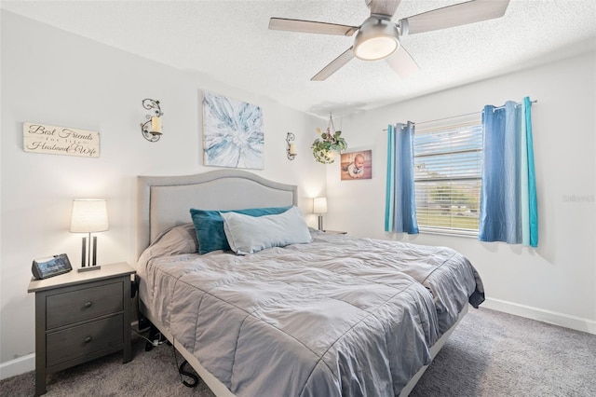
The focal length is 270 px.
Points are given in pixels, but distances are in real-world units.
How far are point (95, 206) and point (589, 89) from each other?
4288mm

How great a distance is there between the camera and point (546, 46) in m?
2.28

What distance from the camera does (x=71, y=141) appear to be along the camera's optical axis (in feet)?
6.76

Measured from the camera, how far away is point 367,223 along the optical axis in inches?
155

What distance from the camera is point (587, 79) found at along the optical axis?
7.95 ft

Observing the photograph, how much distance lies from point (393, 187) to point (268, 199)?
5.47ft

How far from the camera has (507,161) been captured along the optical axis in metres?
2.71

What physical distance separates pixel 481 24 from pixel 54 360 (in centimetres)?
371

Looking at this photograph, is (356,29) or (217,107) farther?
(217,107)

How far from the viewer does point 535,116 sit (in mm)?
2666

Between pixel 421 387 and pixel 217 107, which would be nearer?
pixel 421 387

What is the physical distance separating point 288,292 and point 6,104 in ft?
7.56

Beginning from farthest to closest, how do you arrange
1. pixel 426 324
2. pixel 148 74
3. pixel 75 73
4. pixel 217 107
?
1. pixel 217 107
2. pixel 148 74
3. pixel 75 73
4. pixel 426 324

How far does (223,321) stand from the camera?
118 centimetres

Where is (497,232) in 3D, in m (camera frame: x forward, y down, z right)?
(2.83, 0.36, 2.12)

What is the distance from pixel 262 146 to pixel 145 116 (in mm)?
1345

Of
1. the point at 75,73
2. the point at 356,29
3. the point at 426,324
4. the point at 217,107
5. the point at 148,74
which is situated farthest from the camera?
the point at 217,107

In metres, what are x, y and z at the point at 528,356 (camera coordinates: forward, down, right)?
(2.00, 1.19, 1.74)

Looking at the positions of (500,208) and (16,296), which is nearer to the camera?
(16,296)

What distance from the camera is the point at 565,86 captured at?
2.52 metres

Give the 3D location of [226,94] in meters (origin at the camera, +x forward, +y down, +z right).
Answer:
(3.04, -1.19, -0.81)

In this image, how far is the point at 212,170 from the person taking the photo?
2938 mm

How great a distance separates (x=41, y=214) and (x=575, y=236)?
14.7 ft
